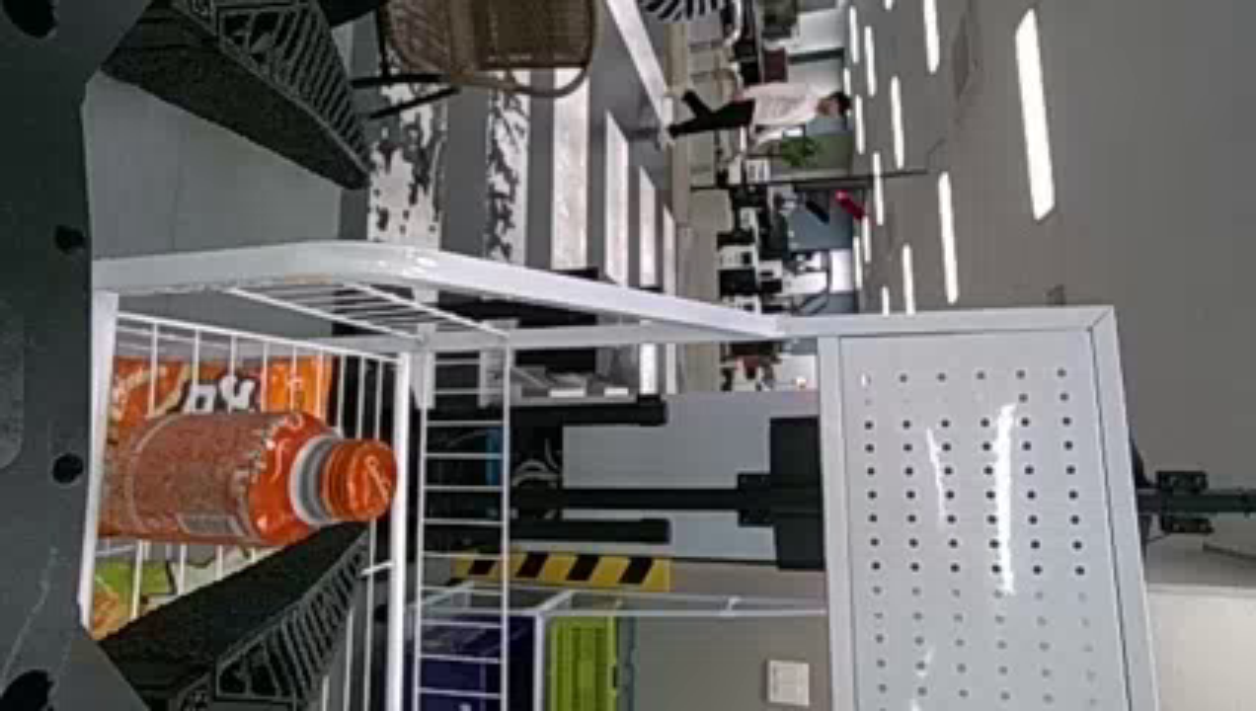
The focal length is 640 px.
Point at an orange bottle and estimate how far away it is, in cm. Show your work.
Position in the image: (223, 478)
Edges: (105, 479), (395, 479)
Apparent size = 395 - 105 = 290 px
Real size ≈ 13.5 cm
Depth = focal length · real size / apparent size = 640 · 13.5 / 290 = 29.8 cm
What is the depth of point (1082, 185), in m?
3.239
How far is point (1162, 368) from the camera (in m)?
2.563
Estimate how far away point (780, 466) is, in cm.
140.1
